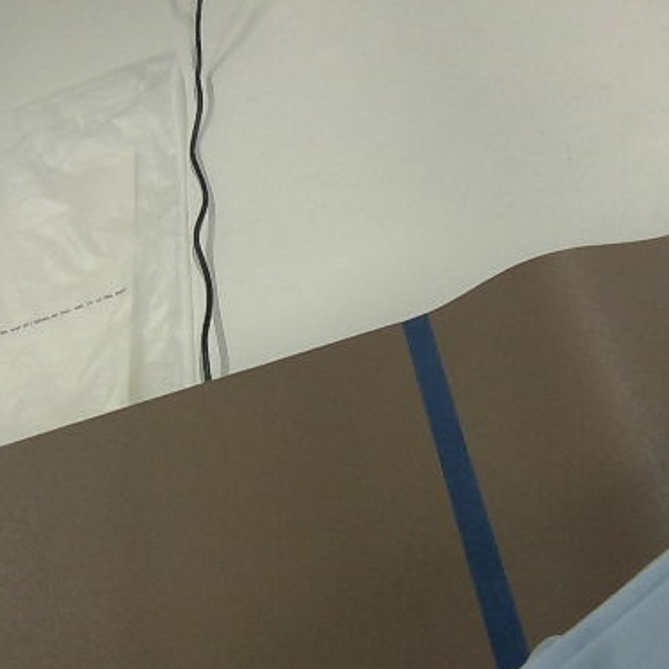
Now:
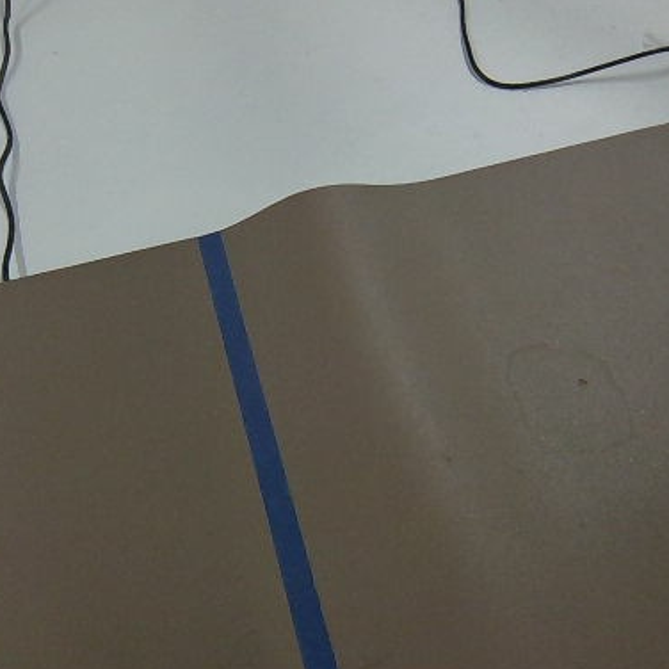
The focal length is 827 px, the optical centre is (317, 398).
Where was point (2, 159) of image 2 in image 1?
[199, 220]
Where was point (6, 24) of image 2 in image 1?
[198, 73]
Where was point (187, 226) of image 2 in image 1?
[391, 280]
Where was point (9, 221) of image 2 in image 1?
[207, 288]
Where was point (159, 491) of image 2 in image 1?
[370, 648]
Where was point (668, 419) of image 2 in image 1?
out of view
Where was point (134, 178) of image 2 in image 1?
[332, 230]
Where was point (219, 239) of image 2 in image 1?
[428, 322]
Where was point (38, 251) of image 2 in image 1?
[236, 318]
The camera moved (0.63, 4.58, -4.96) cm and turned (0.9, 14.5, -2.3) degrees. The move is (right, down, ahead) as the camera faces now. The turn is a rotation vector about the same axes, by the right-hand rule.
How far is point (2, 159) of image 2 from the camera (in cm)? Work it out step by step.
Same point in image 1: (199, 220)
Lens distortion: small
Without the rotation = (199, 220) rotated by (-0.9, -14.5, 2.3) degrees = (-19, 212)
Disparity in y = 212 - 159 = 53 px
Pixels from centre = 212 - 398 = -186 px
Depth = (focal length * move down - pixels from centre * move ahead) / disparity = (827 * 4.58 - (-186) * (-4.96)) / 53 = (3787.66 - 922.56) / 53 = 2865.1 / 53 = 54.1 cm
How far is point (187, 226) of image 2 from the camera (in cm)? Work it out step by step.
Same point in image 1: (391, 280)
Lens distortion: small
Without the rotation = (391, 280) rotated by (-0.9, -14.5, 2.3) degrees = (185, 291)
Disparity in y = 291 - 226 = 65 px
Pixels from centre = 291 - 398 = -107 px
Depth = (focal length * move down - pixels from centre * move ahead) / disparity = (827 * 4.58 - (-107) * (-4.96)) / 65 = (3787.66 - 530.72) / 65 = 3256.94 / 65 = 50.1 cm
